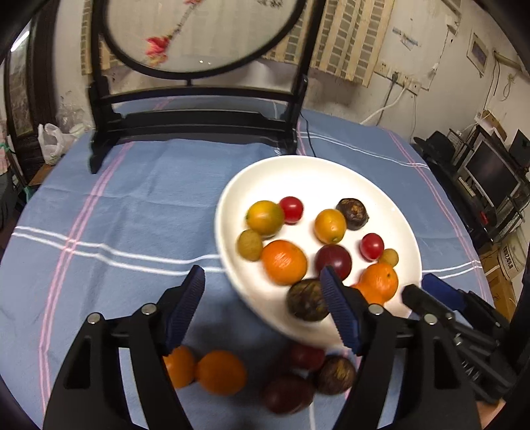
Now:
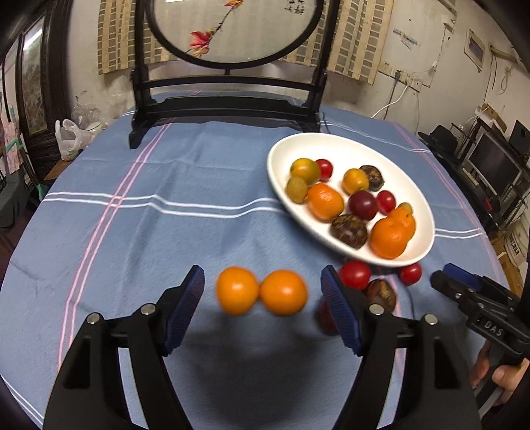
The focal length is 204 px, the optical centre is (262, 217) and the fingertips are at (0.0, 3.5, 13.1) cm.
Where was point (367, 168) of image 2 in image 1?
[348, 202]
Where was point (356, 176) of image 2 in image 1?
[331, 221]
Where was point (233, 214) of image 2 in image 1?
[179, 270]
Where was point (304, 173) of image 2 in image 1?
[262, 222]
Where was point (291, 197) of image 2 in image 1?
[243, 255]
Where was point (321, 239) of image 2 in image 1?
[266, 321]
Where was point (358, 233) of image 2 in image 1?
[319, 307]
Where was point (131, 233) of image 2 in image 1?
[82, 287]
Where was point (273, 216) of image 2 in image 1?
[220, 279]
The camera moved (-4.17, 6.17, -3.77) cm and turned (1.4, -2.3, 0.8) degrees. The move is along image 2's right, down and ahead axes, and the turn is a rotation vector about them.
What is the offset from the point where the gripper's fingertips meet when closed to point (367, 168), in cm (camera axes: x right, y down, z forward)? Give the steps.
In image 1: (348, 202)
Lens distortion: too large to triangulate
Depth by eye ≈ 27.5 cm
Right of the camera ≈ 16.1 cm
Down from the camera ≈ -7.5 cm
Offset = (right, down, depth) - fingertips = (16.1, -7.5, 27.5) - (0.0, 3.5, 13.1) = (16.1, -11.0, 14.4) cm
Is that point where the fingertips would close? no
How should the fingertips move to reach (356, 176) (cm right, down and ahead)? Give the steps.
In image 1: (331, 221)
Lens distortion: too large to triangulate
Depth by eye ≈ 24.1 cm
Right of the camera ≈ 12.3 cm
Down from the camera ≈ -5.4 cm
Offset = (right, down, depth) - fingertips = (12.3, -5.4, 24.1) - (0.0, 3.5, 13.1) = (12.3, -8.9, 11.0) cm
Is that point where the fingertips would close? no
